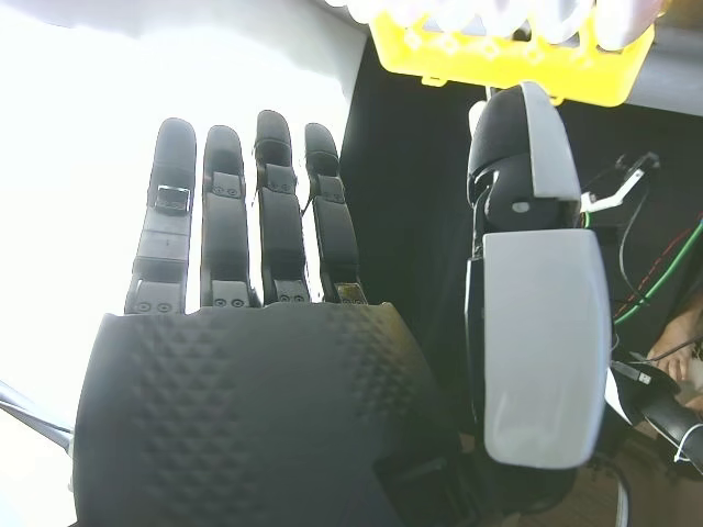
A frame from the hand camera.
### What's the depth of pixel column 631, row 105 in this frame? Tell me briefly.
Measured from the camera, pixel column 631, row 105 is 71.3 centimetres away.

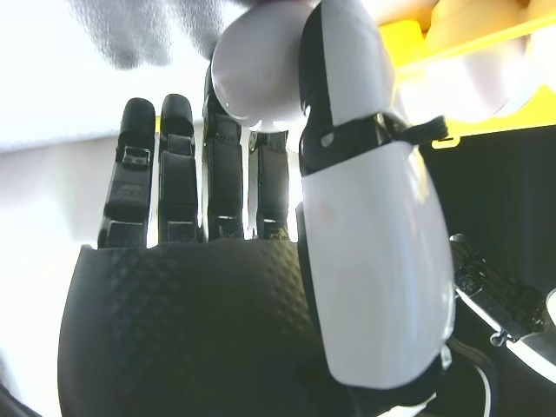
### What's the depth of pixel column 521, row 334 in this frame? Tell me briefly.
Measured from the camera, pixel column 521, row 334 is 22.2 centimetres away.

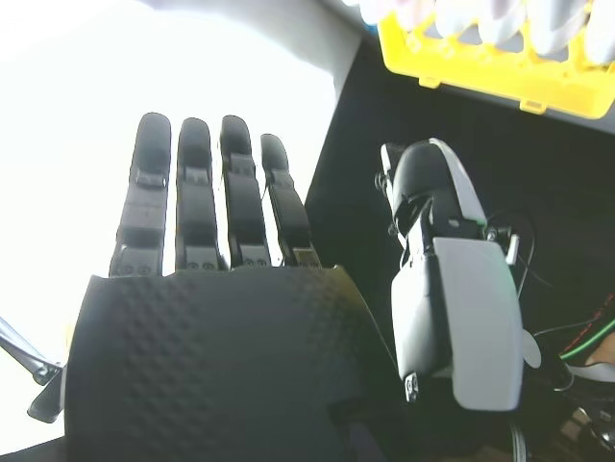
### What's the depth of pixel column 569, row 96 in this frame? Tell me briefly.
Measured from the camera, pixel column 569, row 96 is 36.1 centimetres away.

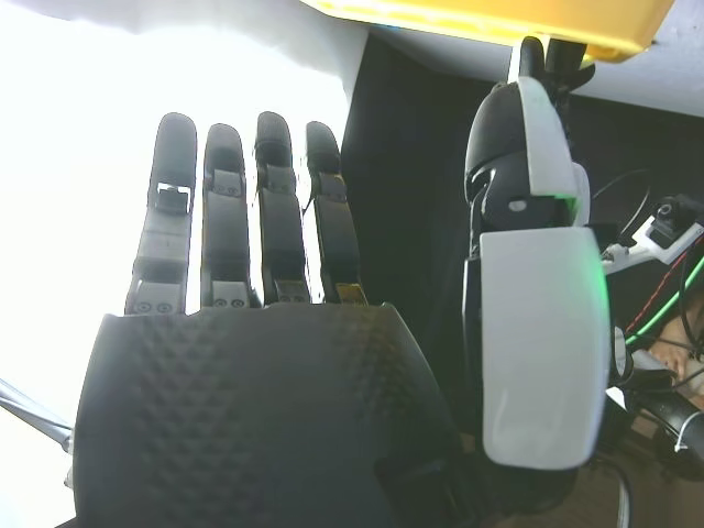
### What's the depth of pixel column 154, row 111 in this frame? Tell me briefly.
Measured from the camera, pixel column 154, row 111 is 42.8 centimetres away.

